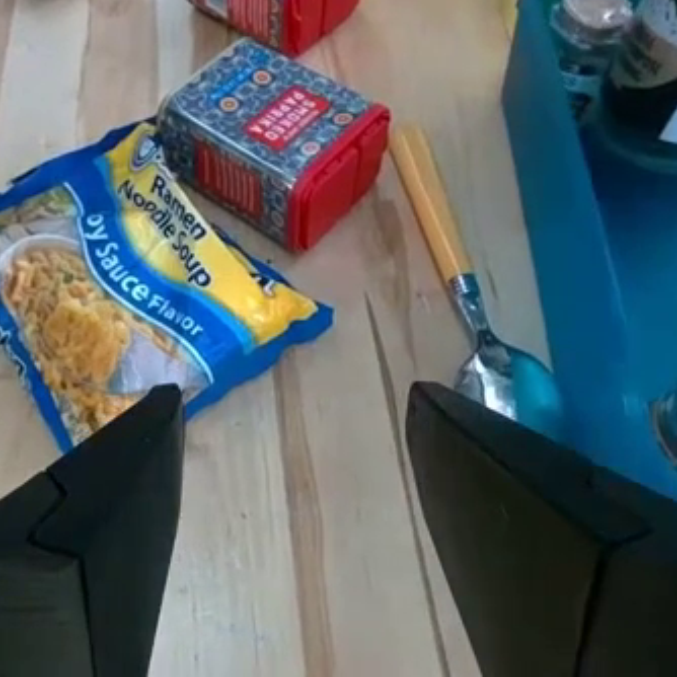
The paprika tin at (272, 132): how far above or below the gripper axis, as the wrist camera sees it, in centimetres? 2.7 centimetres up
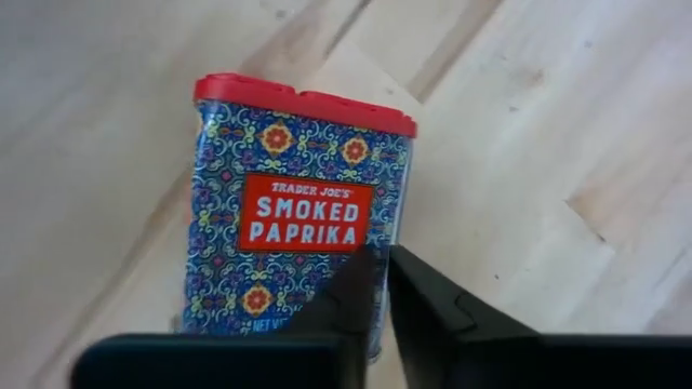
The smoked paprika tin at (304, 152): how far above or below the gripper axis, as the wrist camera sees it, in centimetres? 3.5 centimetres up
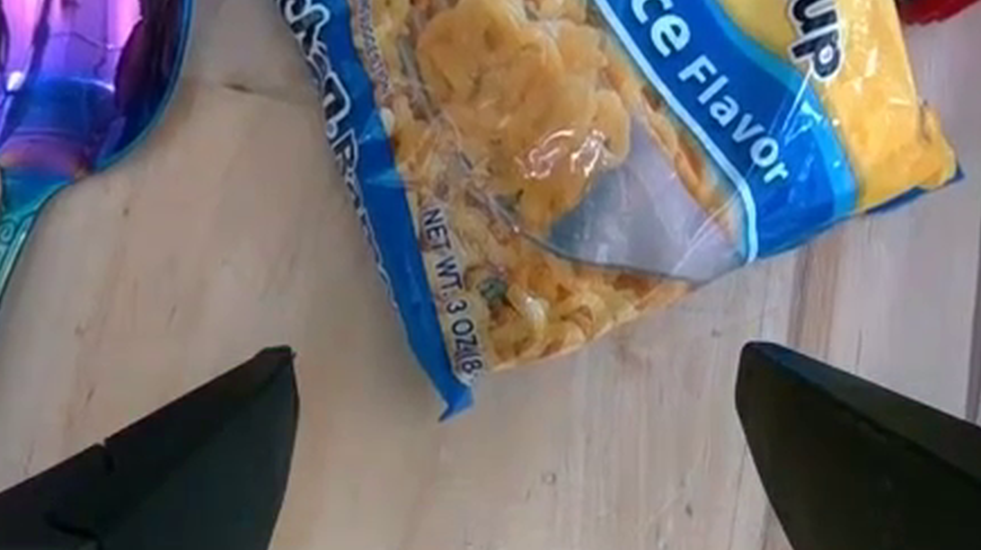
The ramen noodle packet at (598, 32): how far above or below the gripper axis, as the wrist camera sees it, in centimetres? 4.9 centimetres up
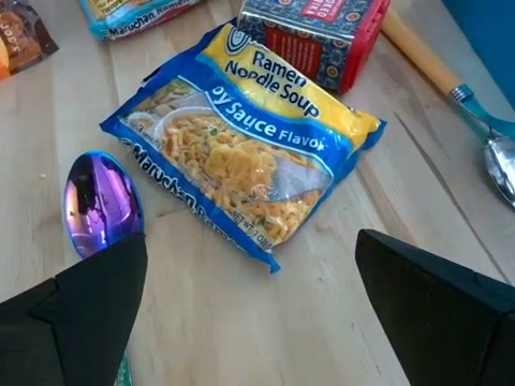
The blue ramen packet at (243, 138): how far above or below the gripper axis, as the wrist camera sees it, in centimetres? 1.6 centimetres up
